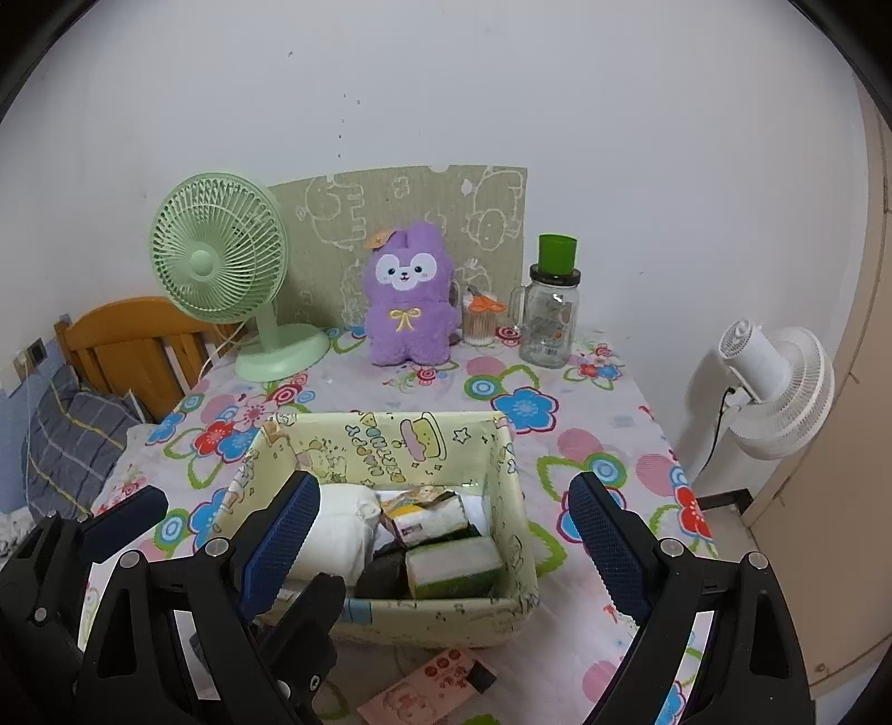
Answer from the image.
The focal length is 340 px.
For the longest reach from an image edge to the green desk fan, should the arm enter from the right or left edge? Right
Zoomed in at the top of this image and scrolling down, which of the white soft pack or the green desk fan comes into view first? The green desk fan
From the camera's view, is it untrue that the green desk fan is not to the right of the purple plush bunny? No
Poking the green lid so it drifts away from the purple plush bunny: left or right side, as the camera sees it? Left
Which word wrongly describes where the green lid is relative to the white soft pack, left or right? Left
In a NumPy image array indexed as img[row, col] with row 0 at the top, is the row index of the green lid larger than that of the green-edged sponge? No
